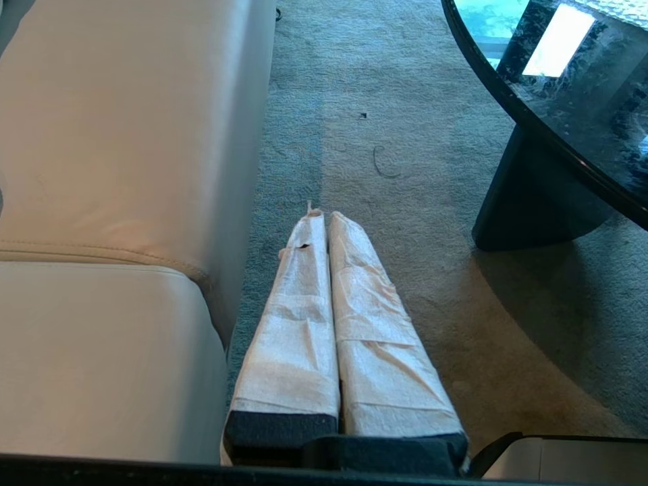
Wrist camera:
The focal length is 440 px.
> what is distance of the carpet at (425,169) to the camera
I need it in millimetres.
~980mm
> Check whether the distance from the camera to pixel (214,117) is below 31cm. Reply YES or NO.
NO
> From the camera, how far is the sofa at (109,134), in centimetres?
~38.3cm
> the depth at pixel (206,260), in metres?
~0.359m
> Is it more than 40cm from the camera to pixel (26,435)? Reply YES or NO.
NO
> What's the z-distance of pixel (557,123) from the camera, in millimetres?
~429mm
